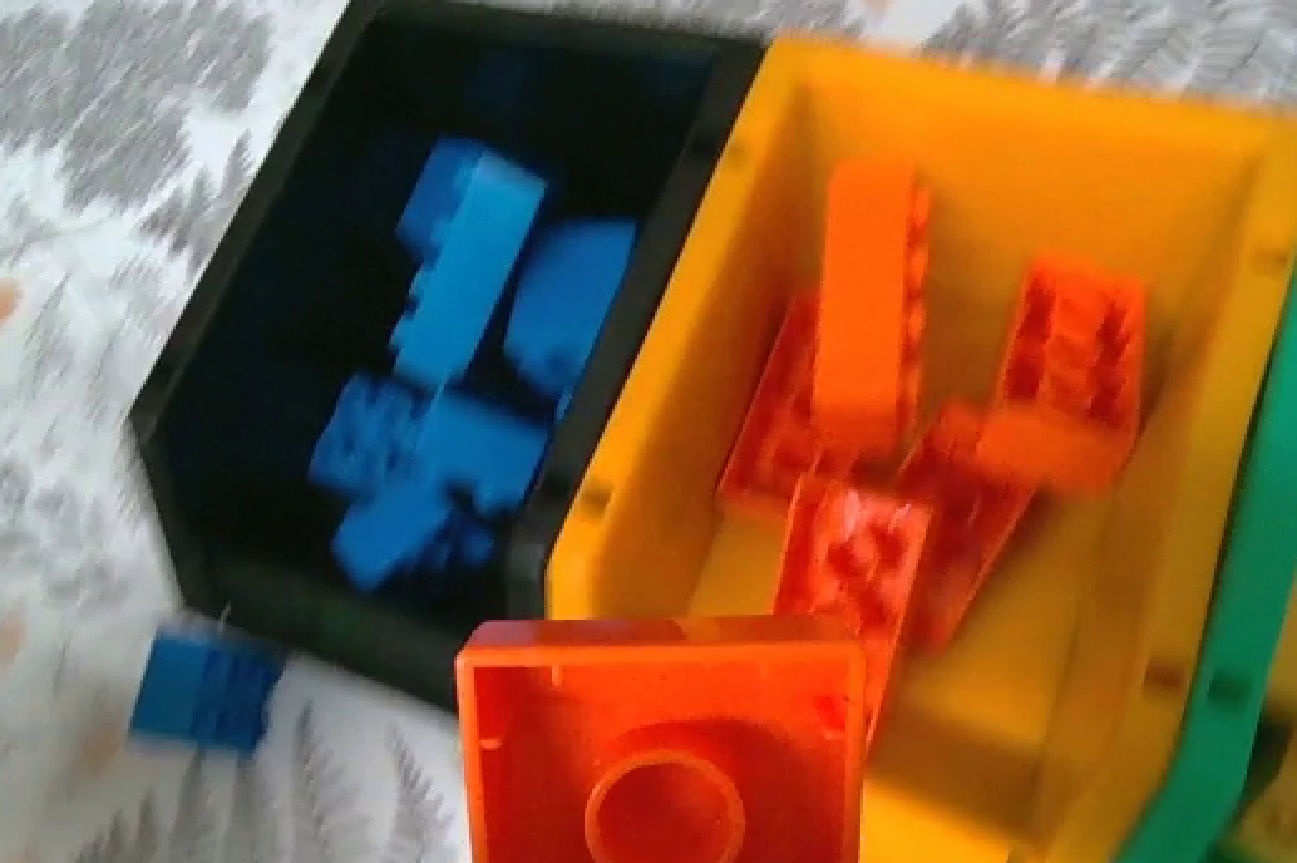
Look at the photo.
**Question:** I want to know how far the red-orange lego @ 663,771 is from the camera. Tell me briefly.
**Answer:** Around 7.3 centimetres.

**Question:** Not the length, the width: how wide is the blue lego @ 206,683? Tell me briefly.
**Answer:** roughly 3.5 centimetres

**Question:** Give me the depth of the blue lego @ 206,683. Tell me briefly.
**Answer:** Roughly 27.2 centimetres.

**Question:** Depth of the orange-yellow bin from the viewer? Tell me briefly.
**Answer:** Roughly 24.3 centimetres from the viewpoint.

